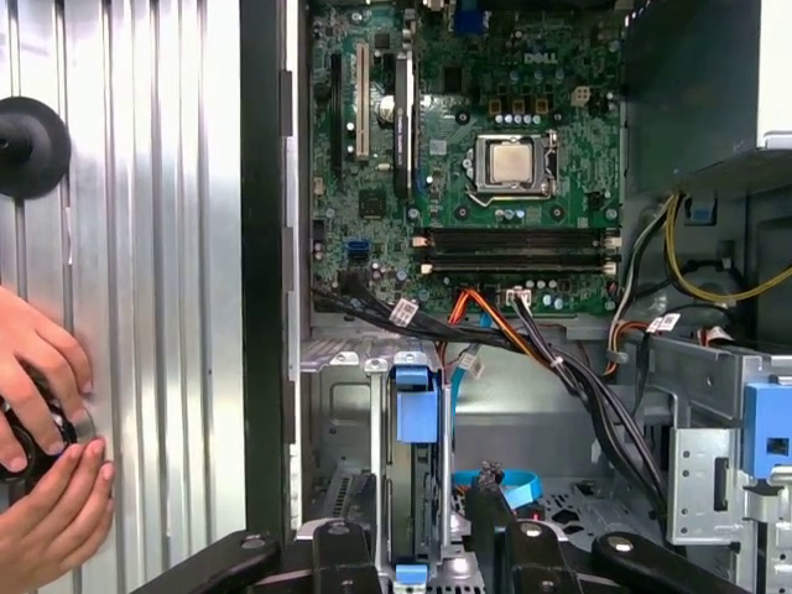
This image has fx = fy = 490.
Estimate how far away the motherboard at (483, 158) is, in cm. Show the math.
Physical span ≈ 24.3 cm
Endpoints: (312, 158), (619, 158)
Apparent span = 619 - 312 = 307 px
Distance from the camera = focal length × physical span / apparent span = 490 × 24.3 / 307 = 38.8 cm
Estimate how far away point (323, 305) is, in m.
0.38
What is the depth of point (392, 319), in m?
0.33
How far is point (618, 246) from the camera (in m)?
0.37
